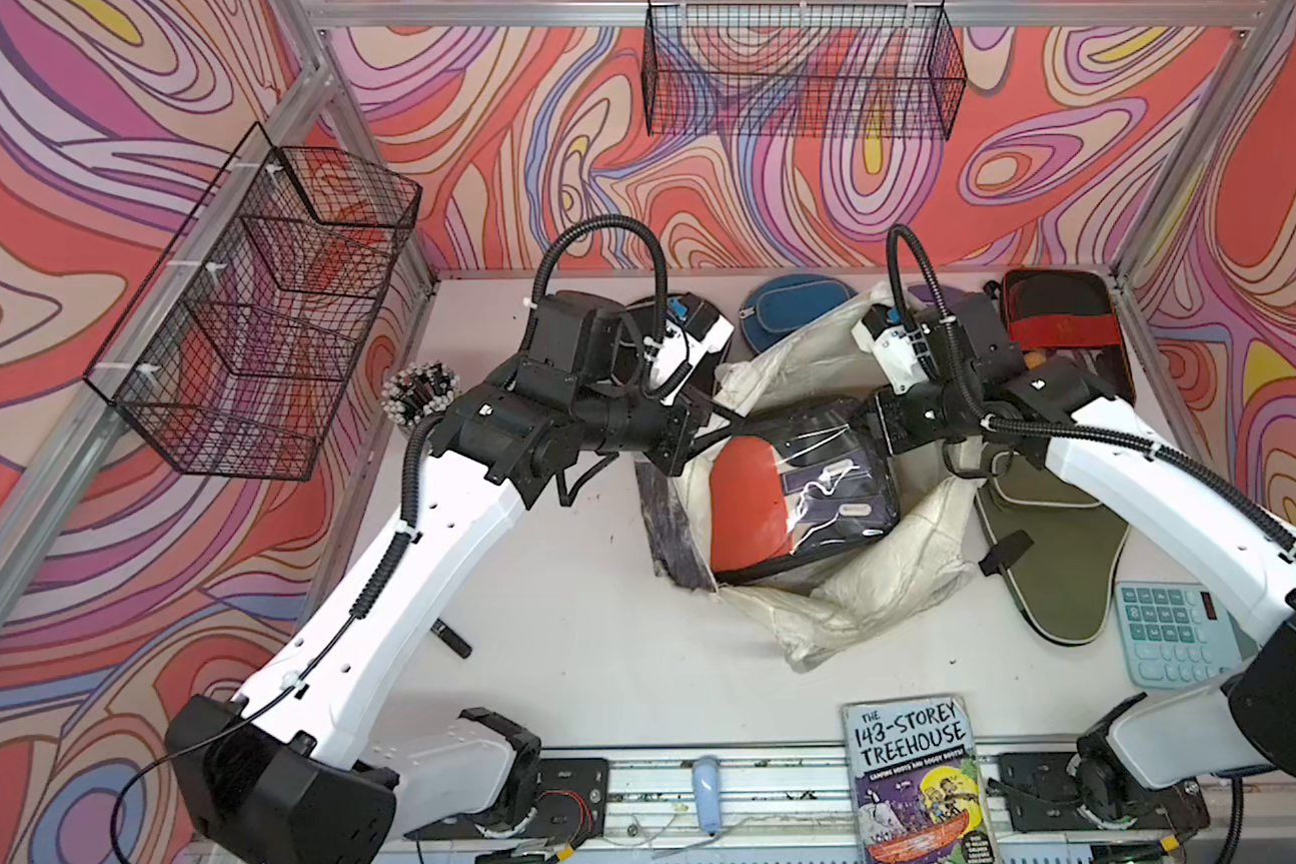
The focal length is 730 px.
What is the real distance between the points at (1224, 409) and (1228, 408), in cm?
0.7
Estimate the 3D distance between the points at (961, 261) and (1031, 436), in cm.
73.2
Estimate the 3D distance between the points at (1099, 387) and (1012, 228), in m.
0.708
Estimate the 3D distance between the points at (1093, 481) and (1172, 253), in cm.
77.8
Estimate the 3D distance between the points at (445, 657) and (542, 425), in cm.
49.3
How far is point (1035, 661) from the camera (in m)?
0.845
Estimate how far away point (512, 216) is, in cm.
117.6
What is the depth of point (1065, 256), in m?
1.262
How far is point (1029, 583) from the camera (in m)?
0.874
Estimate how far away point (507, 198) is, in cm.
114.3
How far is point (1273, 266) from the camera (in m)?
0.918
